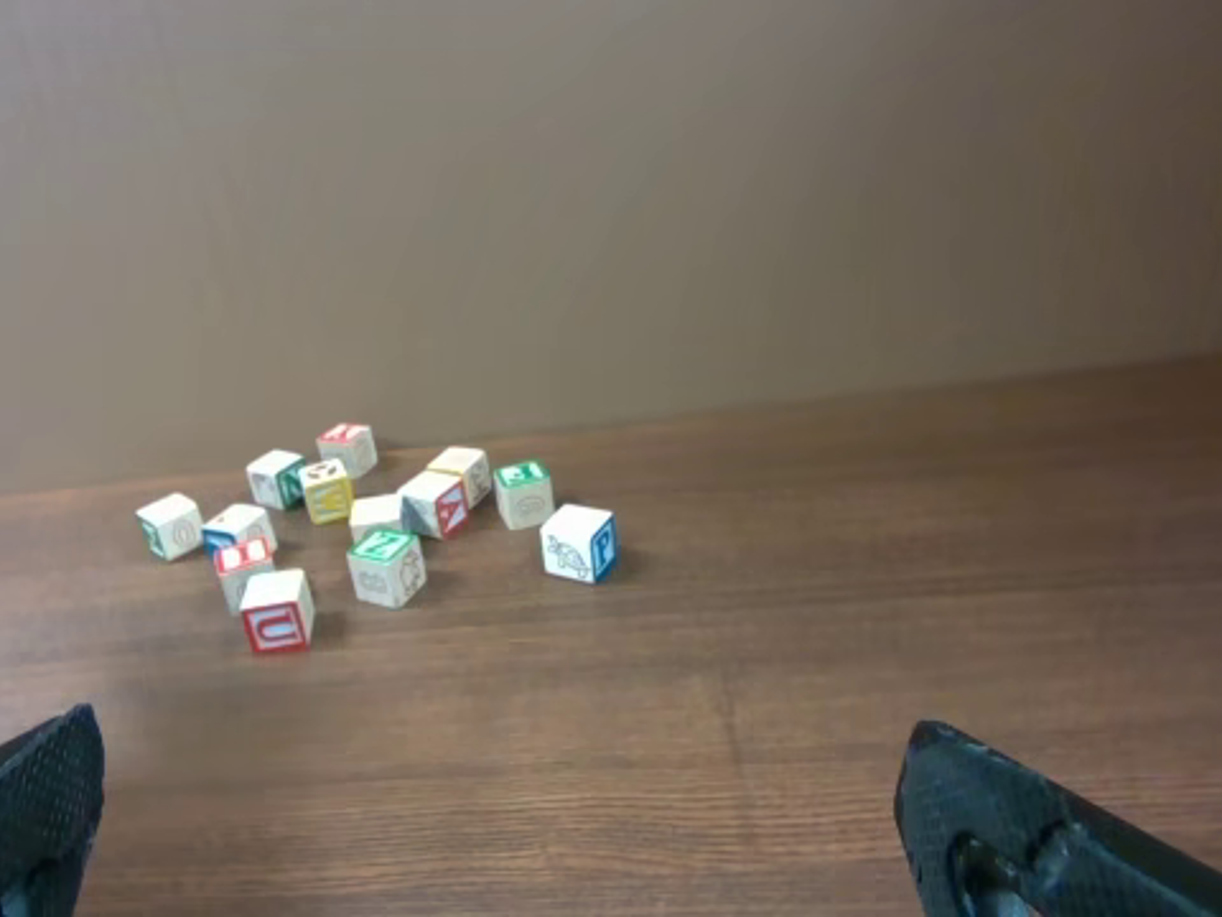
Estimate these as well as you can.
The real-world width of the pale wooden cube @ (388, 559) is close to 1.6 inches.
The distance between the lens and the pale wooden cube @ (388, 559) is 17.5 inches.
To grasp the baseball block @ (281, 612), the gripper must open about 1.4 inches.
